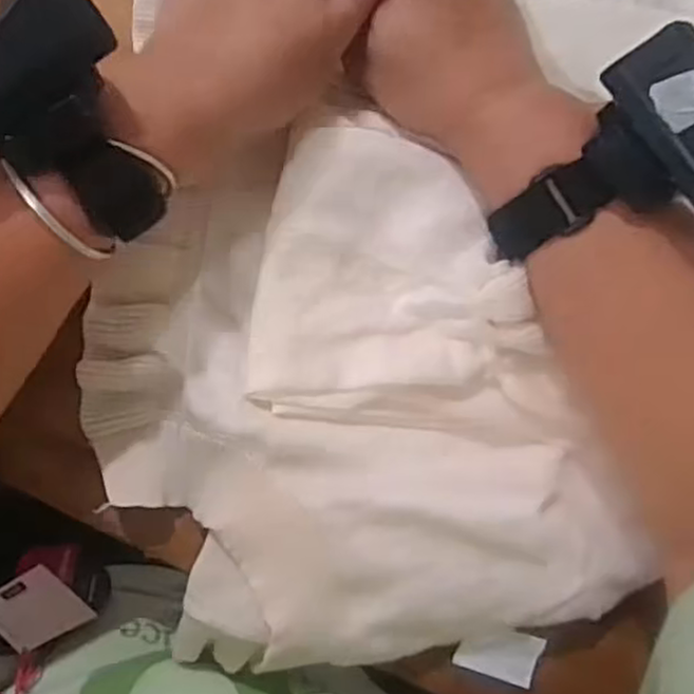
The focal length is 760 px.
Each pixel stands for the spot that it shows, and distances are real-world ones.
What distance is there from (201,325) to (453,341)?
0.109 metres

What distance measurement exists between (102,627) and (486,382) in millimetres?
215

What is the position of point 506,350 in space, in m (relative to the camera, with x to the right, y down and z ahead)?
(0.065, 0.002, 0.341)

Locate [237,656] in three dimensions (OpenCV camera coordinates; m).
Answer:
(-0.050, 0.138, 0.331)

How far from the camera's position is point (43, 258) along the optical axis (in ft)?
0.800

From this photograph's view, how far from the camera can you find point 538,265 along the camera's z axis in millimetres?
329

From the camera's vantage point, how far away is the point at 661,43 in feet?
0.946

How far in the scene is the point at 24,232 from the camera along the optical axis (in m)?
0.239

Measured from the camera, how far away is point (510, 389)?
344 millimetres

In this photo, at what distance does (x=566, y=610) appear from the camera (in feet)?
1.114

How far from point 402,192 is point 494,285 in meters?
0.056

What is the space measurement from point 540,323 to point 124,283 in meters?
0.179

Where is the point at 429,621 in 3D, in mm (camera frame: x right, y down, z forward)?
(33, 116, 329)

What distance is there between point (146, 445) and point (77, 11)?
16.7 cm

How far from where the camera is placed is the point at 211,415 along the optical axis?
0.319 m

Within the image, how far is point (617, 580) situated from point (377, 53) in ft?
0.821

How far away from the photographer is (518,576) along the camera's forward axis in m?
0.335

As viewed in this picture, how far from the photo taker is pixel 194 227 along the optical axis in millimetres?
332
